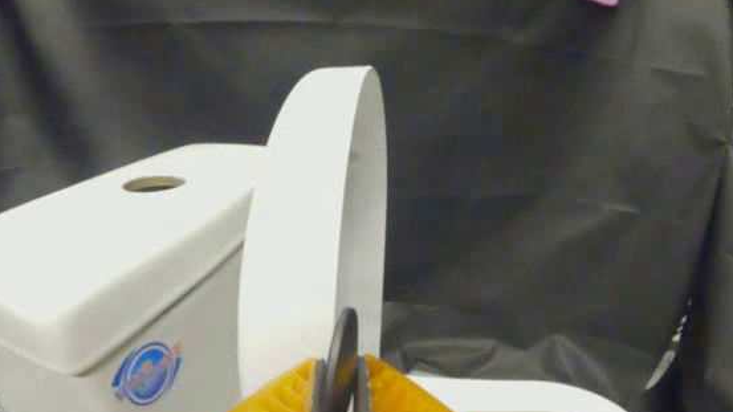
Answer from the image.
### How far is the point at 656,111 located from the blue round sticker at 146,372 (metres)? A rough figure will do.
1.05

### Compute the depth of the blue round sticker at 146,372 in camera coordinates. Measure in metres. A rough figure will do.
0.18

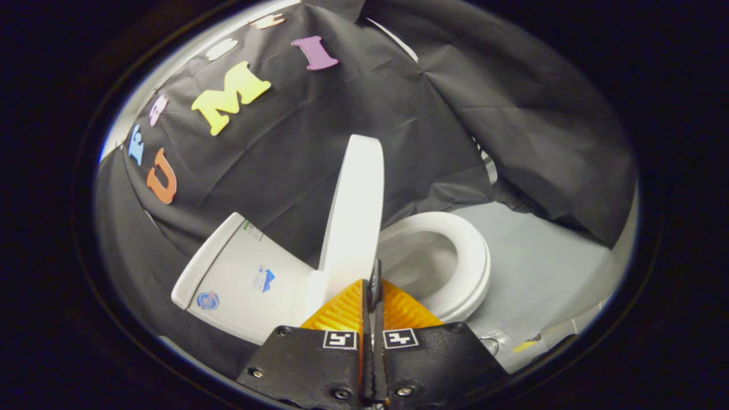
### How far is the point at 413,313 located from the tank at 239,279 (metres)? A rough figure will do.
0.40

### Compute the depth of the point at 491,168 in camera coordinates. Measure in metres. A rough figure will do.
0.87

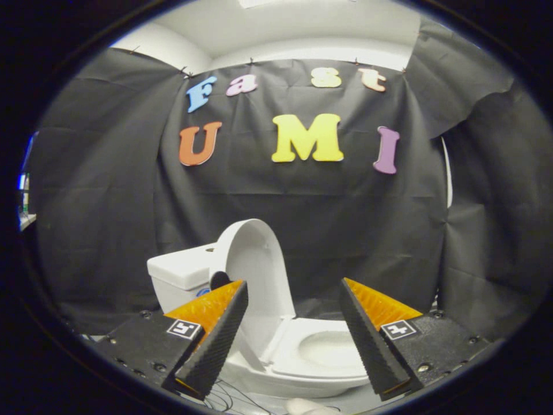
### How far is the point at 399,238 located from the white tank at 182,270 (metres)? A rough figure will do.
1.03

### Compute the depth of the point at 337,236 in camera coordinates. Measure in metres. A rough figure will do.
0.97

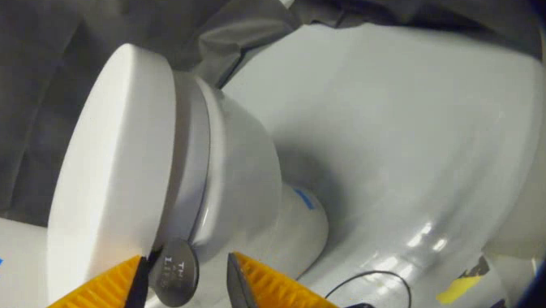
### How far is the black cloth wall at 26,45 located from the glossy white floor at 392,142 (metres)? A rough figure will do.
1.02

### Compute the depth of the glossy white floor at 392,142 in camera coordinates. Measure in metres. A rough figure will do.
0.45

